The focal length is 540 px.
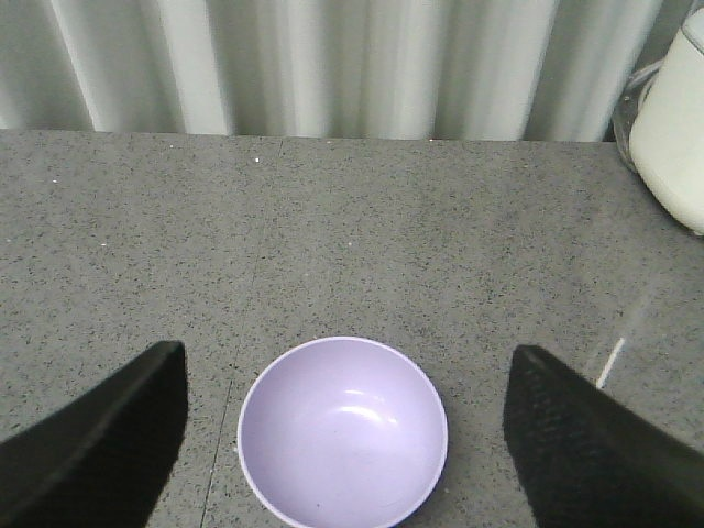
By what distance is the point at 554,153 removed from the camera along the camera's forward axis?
2.211 feet

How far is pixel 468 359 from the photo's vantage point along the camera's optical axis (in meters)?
0.458

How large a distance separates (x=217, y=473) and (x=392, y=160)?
40.8cm

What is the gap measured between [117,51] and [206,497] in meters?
0.516

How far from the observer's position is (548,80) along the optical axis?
678mm

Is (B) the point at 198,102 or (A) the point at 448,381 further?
(B) the point at 198,102

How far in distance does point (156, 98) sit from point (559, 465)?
71.5cm

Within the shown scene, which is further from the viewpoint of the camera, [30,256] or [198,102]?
[198,102]

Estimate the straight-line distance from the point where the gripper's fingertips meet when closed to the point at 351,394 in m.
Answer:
0.297

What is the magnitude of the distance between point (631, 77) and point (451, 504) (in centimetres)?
52.2

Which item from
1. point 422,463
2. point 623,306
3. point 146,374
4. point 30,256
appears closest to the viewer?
point 146,374

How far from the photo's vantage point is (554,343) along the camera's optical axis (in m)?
0.472

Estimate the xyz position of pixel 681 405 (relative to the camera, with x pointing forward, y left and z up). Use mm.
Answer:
(431, -258, -123)

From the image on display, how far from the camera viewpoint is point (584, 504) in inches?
3.43

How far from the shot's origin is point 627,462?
76mm

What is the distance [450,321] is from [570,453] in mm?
399

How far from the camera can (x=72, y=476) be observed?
0.071 meters

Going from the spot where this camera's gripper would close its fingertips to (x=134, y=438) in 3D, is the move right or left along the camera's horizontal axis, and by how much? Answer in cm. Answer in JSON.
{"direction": "left", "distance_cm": 3.6}

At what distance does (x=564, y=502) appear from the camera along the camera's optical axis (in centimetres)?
9.4

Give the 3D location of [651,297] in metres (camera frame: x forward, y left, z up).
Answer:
(0.509, -0.277, -0.046)

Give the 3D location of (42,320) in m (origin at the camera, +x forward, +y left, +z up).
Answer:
(0.485, 0.270, -0.064)

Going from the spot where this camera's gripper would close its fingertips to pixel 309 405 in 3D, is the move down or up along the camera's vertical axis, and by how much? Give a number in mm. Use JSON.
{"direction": "down", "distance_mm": 85}

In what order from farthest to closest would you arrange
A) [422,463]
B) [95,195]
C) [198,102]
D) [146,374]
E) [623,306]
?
[198,102] > [95,195] > [623,306] > [422,463] > [146,374]

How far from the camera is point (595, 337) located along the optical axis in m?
0.477

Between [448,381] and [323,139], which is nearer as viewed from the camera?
[448,381]

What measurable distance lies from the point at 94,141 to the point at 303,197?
0.932 ft

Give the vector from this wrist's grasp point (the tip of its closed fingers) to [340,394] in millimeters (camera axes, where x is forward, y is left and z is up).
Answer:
(286, 8, -79)
